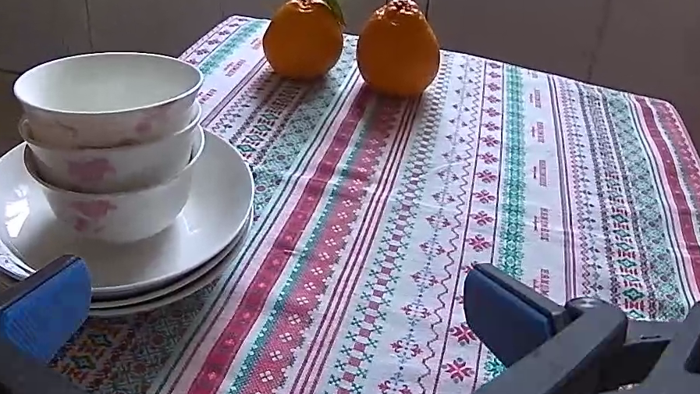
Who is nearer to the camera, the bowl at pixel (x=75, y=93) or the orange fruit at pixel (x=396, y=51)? the bowl
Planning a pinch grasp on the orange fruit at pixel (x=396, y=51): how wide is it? 7.8 cm
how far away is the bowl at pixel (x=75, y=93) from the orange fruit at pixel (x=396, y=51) 29.8 cm
